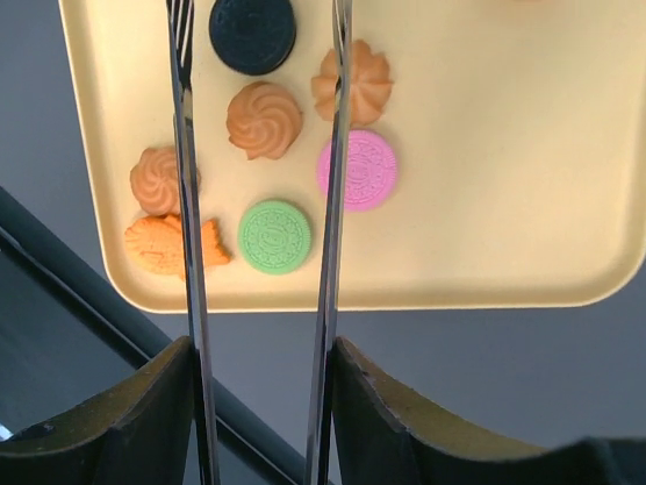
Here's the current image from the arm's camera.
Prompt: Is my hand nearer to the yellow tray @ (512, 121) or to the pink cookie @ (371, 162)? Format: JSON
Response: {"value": "pink cookie"}

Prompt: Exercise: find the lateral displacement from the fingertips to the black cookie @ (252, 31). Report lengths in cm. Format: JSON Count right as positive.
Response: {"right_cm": -0.7}

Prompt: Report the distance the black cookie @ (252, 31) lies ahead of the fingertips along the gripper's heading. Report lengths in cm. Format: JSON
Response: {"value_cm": 16.9}

